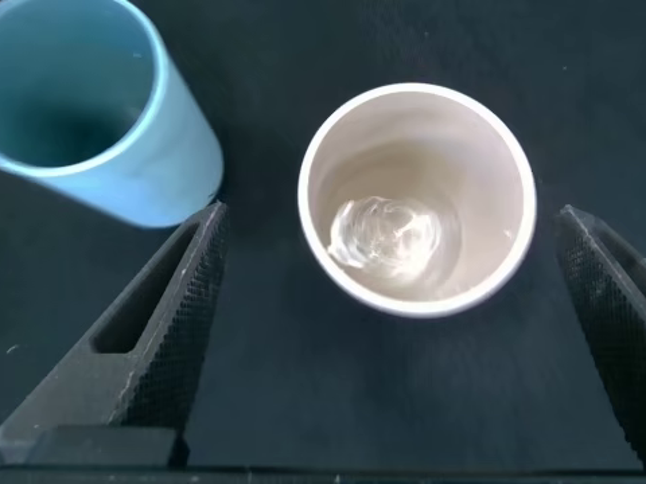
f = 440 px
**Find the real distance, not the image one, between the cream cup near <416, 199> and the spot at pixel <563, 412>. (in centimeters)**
Approximately 13.4 centimeters.

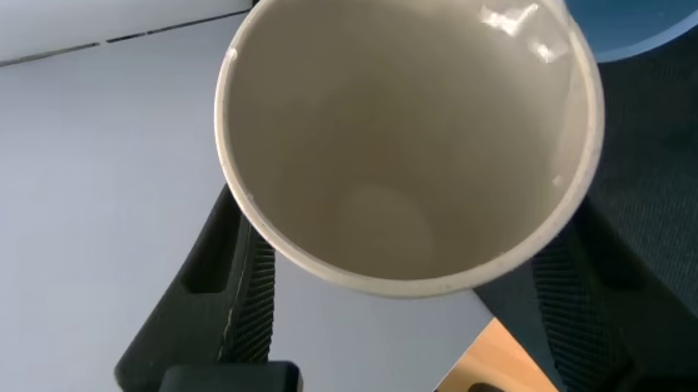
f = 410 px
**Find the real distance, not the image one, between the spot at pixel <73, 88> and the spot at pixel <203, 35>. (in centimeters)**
Approximately 12.6 centimeters.

